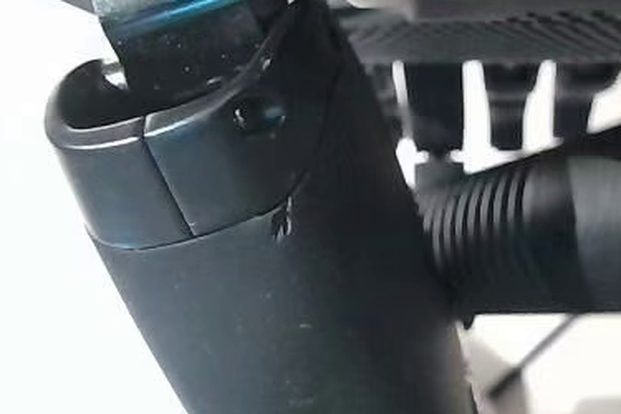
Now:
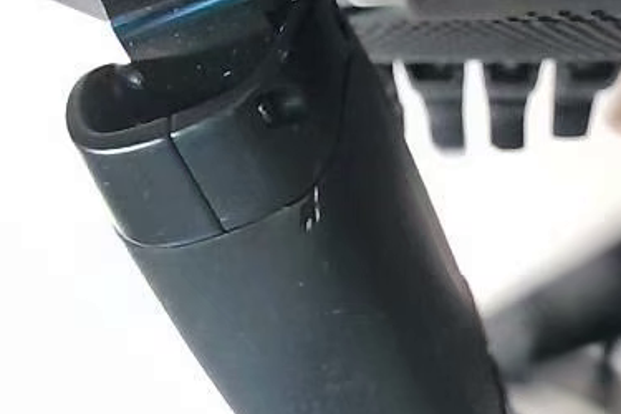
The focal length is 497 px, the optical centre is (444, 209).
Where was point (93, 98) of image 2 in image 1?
on the gripper
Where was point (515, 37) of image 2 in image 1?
on the gripper
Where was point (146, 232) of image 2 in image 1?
on the gripper
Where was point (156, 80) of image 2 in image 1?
on the gripper
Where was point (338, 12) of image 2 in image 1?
on the gripper
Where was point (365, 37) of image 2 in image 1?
on the gripper
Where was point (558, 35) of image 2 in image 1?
on the gripper
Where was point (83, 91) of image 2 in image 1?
on the gripper
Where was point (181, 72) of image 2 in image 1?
on the gripper
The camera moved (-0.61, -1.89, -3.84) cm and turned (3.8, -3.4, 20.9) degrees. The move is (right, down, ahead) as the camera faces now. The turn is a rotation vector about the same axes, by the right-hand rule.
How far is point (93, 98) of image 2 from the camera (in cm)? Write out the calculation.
In image 1: it moves with the camera, so can't triangulate
Estimated depth ≈ 6.3 cm
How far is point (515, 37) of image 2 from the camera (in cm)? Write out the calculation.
In image 1: it moves with the camera, so can't triangulate
Estimated depth ≈ 8.5 cm
